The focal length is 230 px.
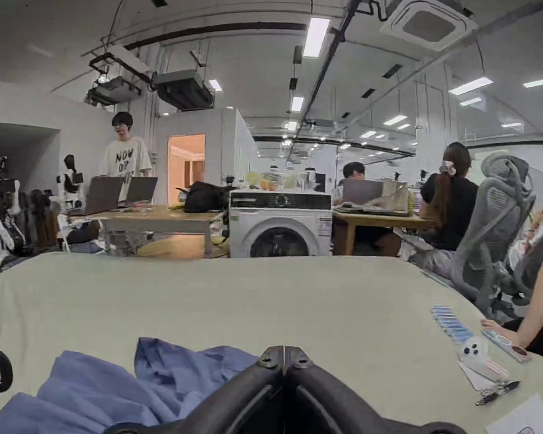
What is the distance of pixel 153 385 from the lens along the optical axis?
0.812 feet

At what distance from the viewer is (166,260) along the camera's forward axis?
3.058 feet

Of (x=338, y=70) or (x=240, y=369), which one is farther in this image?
(x=338, y=70)

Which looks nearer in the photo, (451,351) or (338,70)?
(451,351)

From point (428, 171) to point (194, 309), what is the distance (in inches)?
257.24

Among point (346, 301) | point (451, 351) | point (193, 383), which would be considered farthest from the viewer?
point (346, 301)

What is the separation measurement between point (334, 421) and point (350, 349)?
38.5cm

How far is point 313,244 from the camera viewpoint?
4.248ft

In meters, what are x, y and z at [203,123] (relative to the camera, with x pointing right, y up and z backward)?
(-1.856, 2.588, -5.793)

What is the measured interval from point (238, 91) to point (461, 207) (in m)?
8.132

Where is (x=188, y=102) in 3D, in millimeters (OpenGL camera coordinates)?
(-2113, 2994, -5220)

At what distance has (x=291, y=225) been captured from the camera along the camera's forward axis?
1273mm

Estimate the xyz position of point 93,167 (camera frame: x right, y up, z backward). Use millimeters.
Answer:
(-4100, 1285, -4199)

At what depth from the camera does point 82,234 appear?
4.869 feet

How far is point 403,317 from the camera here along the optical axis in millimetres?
463

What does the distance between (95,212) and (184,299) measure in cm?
98.8

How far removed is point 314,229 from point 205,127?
5585 mm

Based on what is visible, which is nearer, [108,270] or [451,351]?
[451,351]

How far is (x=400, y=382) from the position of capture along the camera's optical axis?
0.858ft

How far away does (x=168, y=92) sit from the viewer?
4.531 m

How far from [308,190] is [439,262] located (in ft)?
2.724

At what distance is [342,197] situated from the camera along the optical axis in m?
1.597

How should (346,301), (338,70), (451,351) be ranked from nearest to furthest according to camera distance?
(451,351) < (346,301) < (338,70)
